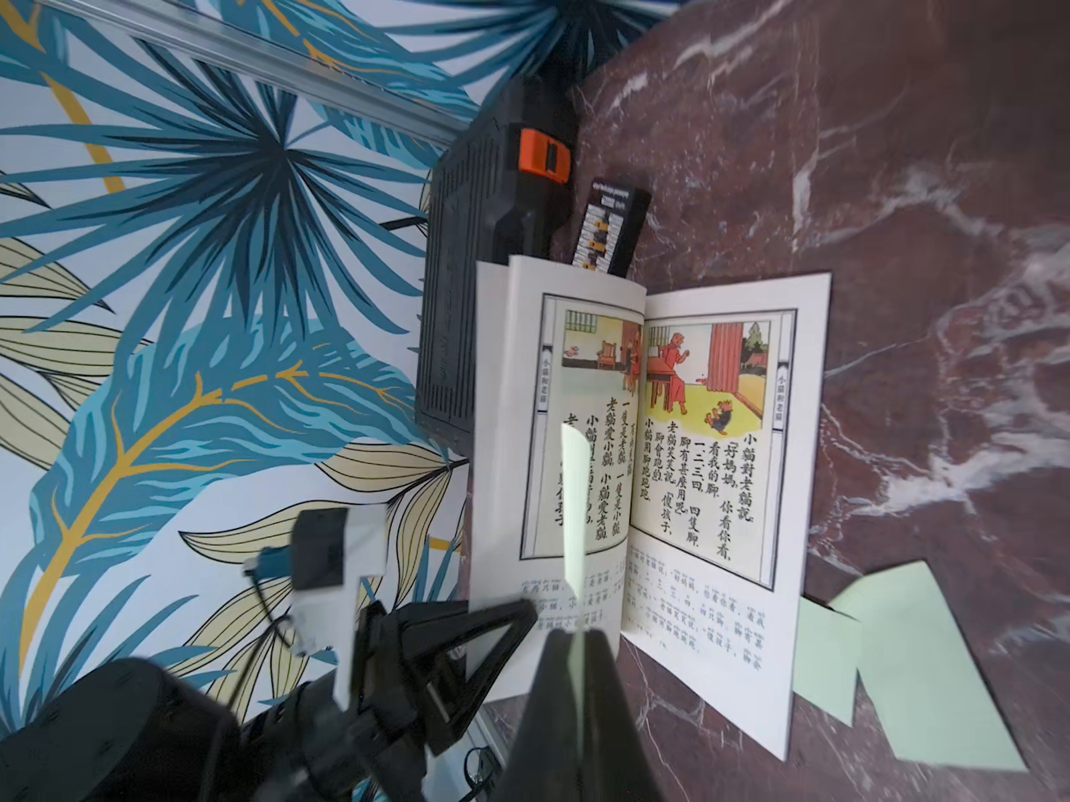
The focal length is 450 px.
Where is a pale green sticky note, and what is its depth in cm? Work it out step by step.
Location: (934, 706)
Edges: (874, 707), (972, 660)
Apparent size = √((972 − 874)² + (707 − 660)²) = 109 px
True size ≈ 5.1 cm
Distance = focal length × true size / apparent size = 450 × 5.1 / 109 = 21.1 cm
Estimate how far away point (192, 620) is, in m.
0.559
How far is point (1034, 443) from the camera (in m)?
0.184
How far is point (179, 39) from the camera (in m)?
0.484
